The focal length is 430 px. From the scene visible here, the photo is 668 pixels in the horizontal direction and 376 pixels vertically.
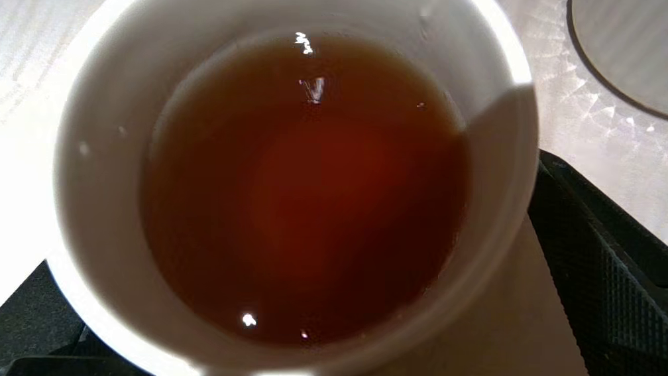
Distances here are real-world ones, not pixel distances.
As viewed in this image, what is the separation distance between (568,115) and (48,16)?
0.796 feet

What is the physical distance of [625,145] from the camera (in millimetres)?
157

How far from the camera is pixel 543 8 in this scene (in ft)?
0.589

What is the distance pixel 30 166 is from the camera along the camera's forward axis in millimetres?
183

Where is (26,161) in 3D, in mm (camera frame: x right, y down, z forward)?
(-136, -12, 184)

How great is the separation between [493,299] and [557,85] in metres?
0.087

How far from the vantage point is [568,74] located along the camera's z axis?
6.62 inches

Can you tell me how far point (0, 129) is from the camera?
0.622 feet

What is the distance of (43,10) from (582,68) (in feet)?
0.823

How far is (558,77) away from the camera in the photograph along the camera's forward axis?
168mm

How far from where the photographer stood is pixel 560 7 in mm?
179

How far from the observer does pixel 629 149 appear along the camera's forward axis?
6.17 inches

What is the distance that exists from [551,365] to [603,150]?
0.257 ft

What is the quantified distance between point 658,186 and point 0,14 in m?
0.303

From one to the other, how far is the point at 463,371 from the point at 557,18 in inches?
5.71

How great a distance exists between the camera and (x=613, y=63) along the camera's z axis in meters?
0.142

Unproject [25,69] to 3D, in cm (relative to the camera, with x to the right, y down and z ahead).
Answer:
(-14.8, -5.7, 19.8)

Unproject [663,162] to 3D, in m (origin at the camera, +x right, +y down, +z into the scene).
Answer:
(0.118, -0.009, 0.154)
